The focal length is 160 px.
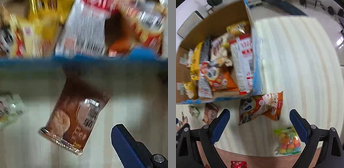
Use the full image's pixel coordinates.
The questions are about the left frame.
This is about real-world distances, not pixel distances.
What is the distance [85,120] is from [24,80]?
0.105m

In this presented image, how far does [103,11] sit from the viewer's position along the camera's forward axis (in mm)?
195

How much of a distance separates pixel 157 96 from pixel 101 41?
0.443 feet

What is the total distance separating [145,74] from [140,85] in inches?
0.78

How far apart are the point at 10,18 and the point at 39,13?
0.152ft

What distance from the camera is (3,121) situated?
0.200m

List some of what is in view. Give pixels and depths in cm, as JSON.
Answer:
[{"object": "brown cookie pack", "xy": [75, 117], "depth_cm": 21.8}]

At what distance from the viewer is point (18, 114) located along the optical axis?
0.675 ft

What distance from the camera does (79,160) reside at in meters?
0.214

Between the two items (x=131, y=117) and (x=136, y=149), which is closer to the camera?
(x=136, y=149)

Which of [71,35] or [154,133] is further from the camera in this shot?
[154,133]

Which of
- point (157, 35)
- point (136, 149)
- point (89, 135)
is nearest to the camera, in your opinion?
point (136, 149)

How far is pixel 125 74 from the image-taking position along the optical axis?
0.236 metres

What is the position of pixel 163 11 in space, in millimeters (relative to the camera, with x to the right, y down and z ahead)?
(118, -100, 187)

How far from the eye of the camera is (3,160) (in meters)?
0.194

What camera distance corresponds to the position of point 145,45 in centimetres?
18.8

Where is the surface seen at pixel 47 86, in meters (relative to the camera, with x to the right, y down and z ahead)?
(-0.051, 0.004, 0.217)

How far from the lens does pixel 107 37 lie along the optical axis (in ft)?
0.689
